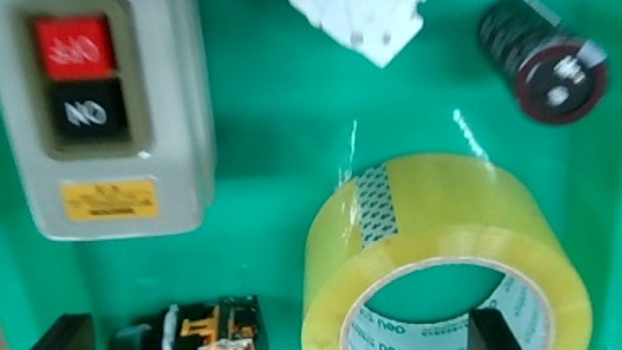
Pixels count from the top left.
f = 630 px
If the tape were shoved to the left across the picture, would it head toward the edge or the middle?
The middle.
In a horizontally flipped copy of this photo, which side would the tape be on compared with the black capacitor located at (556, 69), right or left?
Right.
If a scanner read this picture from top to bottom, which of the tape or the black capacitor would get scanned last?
The tape.
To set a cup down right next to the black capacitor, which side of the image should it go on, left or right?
Right.
